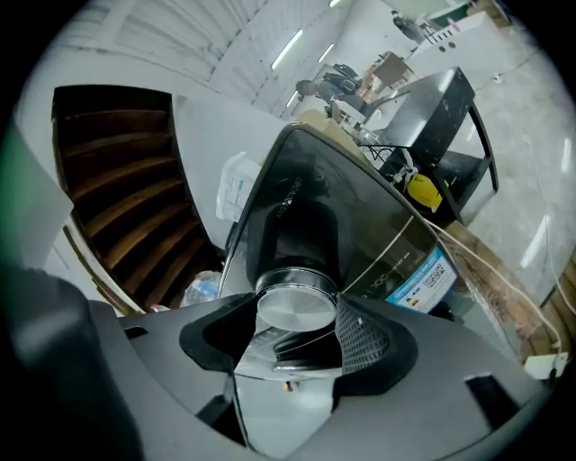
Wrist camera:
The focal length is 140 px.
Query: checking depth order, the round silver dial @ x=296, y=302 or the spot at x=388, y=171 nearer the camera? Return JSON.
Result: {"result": "round silver dial @ x=296, y=302"}
